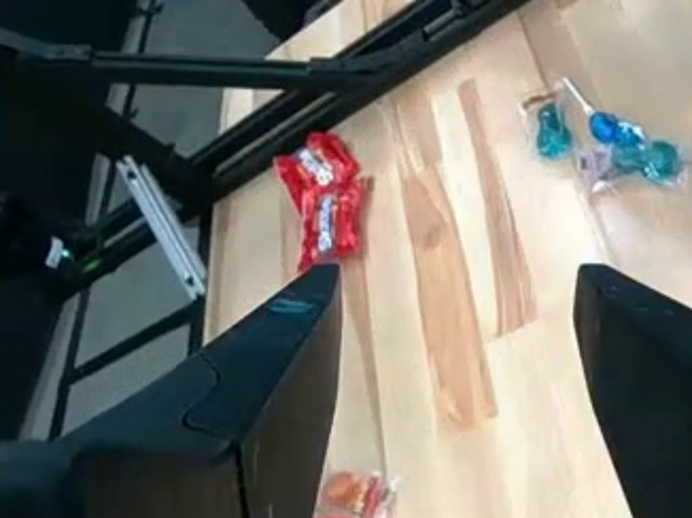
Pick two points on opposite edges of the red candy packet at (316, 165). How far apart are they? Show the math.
Actual size: about 6.9 cm
Edges: (284, 185), (344, 149)
Apparent size = sqrt((344 - 284)^2 + (185 - 149)^2) = 70 px
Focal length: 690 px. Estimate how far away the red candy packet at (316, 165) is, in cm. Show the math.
Depth = focal length * actual size / apparent size = 690 * 6.9 / 70 = 68.0 cm
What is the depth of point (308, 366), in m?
0.080
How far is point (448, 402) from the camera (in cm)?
44.3
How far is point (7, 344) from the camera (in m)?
2.400
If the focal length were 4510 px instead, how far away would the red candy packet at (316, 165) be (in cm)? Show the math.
Depth = focal length * actual size / apparent size = 4510 * 6.9 / 70 = 444.6 cm
